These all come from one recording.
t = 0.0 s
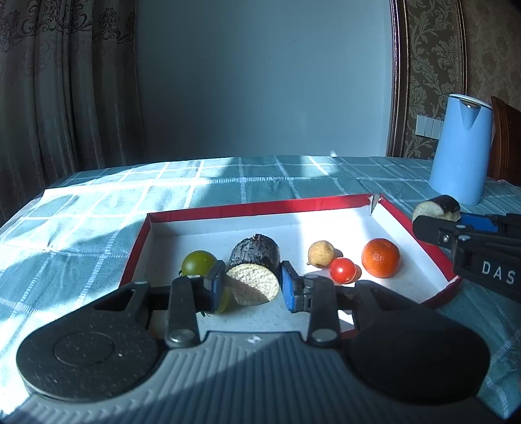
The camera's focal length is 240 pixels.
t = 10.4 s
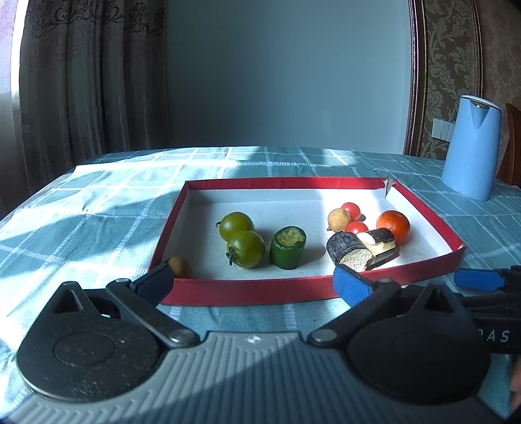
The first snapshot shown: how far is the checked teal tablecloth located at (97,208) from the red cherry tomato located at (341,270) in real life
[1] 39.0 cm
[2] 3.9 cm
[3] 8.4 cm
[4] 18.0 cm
[1]

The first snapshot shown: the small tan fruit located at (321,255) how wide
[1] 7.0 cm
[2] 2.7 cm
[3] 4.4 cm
[2]

